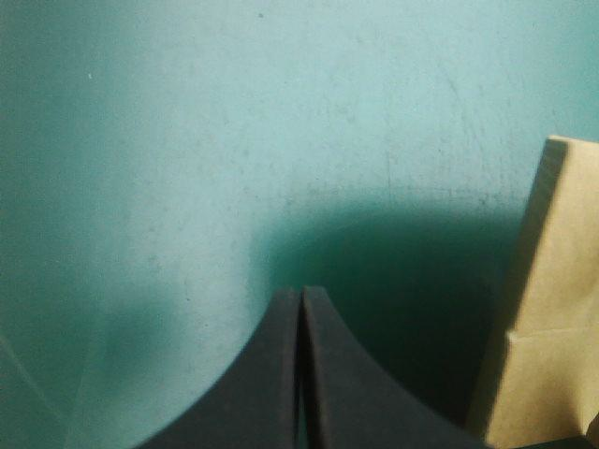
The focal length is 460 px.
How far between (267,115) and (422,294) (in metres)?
0.143

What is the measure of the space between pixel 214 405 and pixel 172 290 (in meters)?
0.165

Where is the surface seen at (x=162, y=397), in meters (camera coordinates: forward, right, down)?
(0.216, -0.062, 0.091)

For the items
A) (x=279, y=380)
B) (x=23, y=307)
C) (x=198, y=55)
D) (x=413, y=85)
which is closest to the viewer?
(x=279, y=380)

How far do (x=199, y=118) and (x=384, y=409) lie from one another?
0.206 meters

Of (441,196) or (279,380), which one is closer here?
(279,380)

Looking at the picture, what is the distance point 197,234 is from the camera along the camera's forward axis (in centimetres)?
23.6

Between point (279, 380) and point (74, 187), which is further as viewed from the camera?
point (74, 187)

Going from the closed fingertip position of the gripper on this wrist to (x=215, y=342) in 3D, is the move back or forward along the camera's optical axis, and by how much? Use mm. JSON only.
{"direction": "forward", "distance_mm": 110}

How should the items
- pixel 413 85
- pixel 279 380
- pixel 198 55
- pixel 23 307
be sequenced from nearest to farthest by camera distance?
pixel 279 380 → pixel 23 307 → pixel 198 55 → pixel 413 85

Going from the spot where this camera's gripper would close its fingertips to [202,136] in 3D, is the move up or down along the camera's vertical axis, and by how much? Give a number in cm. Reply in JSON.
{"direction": "up", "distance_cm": 6.6}

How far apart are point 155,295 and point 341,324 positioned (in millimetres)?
151

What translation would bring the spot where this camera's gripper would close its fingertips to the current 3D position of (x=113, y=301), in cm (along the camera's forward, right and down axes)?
(9.5, -8.6, 1.5)

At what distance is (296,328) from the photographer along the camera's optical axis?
0.097 meters

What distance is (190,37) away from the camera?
0.254 metres

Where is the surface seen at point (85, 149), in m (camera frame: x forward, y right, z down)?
(0.223, -0.100, -0.025)

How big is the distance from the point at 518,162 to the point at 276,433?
0.327 meters

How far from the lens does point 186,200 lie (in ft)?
0.778

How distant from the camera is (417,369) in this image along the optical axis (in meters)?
0.274

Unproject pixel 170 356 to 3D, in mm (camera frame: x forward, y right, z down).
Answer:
(221, -59, 74)

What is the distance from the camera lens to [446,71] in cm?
32.6

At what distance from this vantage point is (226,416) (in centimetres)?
6.6

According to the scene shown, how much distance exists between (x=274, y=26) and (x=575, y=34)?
0.898ft

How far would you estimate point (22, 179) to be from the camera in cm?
21.0

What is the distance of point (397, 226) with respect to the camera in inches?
11.26

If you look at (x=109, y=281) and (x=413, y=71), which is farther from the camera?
(x=413, y=71)

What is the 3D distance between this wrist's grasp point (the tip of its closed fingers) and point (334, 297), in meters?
0.144
